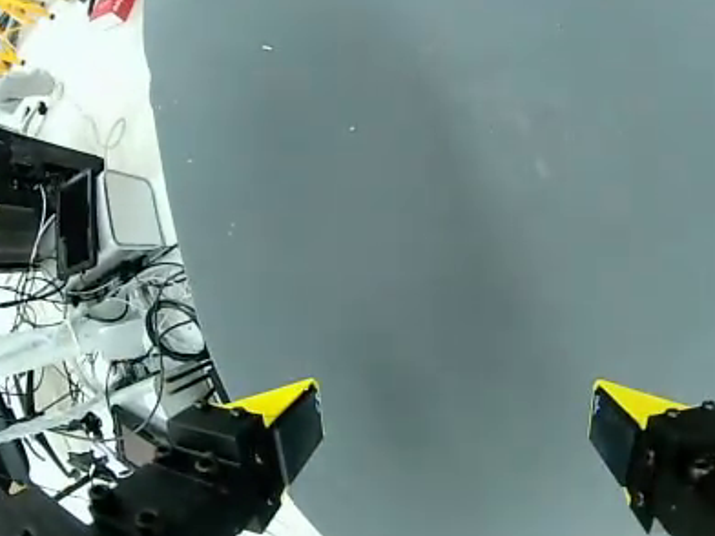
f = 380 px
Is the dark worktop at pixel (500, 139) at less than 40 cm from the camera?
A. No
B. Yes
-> B.
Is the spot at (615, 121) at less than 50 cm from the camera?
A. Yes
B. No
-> A.
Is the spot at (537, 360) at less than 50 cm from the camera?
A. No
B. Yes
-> B.
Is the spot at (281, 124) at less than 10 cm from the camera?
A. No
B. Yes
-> A.
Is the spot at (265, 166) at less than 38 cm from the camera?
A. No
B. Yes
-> B.
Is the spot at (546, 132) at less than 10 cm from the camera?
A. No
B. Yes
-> A.
